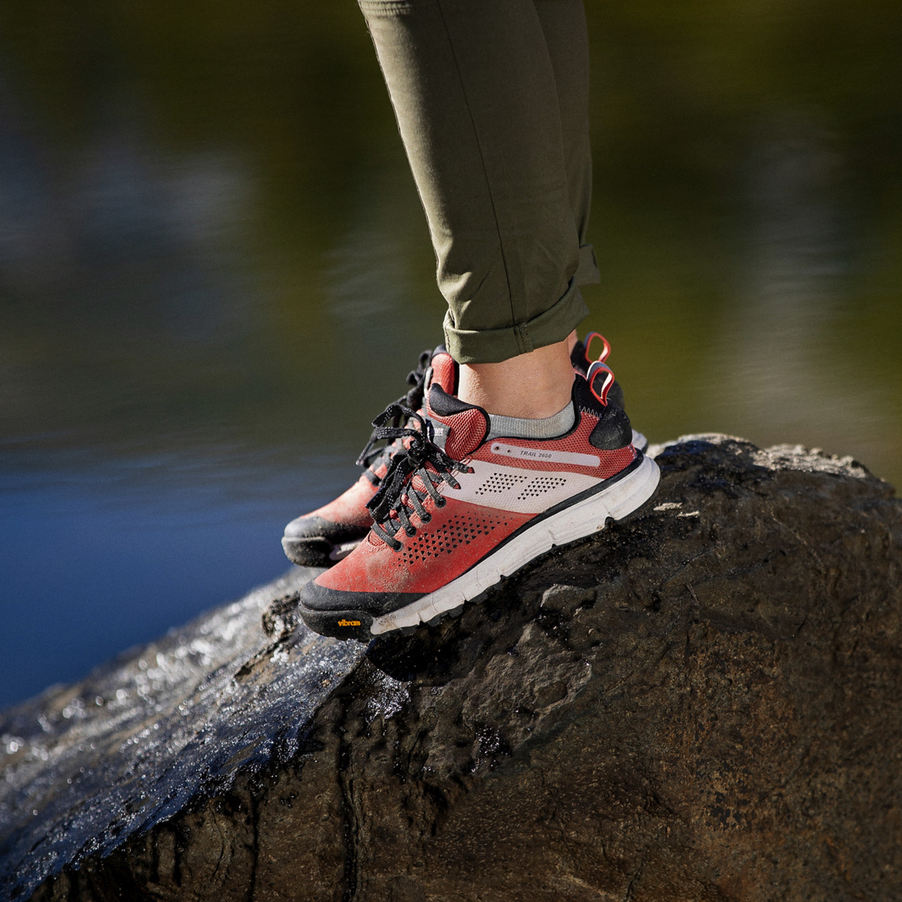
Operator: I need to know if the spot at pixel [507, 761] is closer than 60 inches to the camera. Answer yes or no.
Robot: Yes.
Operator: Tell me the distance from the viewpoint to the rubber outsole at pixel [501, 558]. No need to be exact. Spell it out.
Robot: Thirty-three inches.
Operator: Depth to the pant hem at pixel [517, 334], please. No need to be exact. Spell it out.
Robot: Thirty inches.
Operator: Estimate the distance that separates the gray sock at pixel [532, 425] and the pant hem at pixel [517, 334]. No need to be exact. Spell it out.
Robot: Four inches.
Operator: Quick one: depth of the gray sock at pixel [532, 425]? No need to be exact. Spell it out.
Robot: Thirty-three inches.
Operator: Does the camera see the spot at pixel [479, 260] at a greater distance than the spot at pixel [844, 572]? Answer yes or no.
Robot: No.
